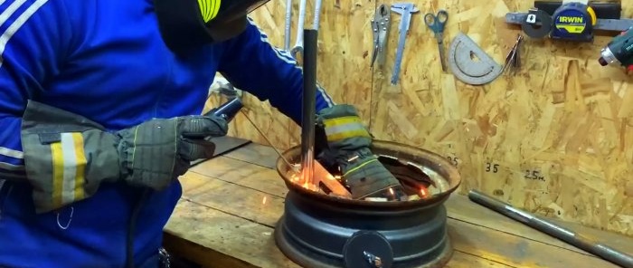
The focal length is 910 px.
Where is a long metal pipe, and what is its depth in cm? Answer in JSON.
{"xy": [308, 103], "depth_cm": 208.2}
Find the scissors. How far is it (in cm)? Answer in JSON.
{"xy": [438, 30], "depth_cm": 239.4}
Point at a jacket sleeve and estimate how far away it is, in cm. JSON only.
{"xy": [267, 72], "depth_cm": 224.5}
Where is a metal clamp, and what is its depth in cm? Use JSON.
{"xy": [380, 33], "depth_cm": 248.8}
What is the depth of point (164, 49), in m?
1.859
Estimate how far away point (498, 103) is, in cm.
236.8
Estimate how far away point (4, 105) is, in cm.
171.7
